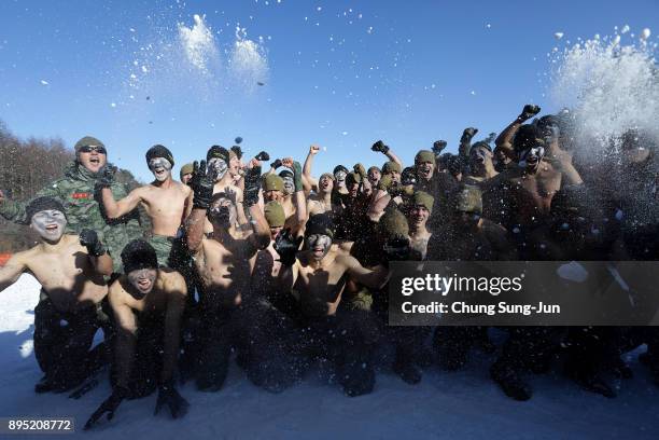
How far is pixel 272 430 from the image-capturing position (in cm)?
241

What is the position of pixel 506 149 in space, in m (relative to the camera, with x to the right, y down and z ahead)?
(2.11, -0.84, 4.17)

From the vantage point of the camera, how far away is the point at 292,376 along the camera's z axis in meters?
3.07

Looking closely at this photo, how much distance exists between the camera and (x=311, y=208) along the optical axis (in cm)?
507

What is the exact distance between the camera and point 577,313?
2861mm

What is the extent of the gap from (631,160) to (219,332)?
423 centimetres

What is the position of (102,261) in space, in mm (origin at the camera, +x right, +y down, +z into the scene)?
(-1977, 362, 3045)

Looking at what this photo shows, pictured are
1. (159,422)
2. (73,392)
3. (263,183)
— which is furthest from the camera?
(263,183)

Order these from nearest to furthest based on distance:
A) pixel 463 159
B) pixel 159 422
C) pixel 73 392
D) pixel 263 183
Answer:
pixel 159 422
pixel 73 392
pixel 263 183
pixel 463 159

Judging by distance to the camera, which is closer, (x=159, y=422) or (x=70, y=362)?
(x=159, y=422)

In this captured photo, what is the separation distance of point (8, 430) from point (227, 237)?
6.72 feet

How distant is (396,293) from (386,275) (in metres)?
0.36

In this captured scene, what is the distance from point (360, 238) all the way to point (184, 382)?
7.24 feet

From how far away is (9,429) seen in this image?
250 cm

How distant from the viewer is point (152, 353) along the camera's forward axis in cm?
305

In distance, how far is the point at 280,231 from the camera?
11.6 ft

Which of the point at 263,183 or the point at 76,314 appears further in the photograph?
the point at 263,183

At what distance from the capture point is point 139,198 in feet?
12.6

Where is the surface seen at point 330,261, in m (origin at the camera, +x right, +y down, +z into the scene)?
(0.00, 0.38, 3.18)

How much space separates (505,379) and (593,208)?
152cm

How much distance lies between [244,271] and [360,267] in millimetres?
1067

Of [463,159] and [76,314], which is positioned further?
[463,159]

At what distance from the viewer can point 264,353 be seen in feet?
10.3
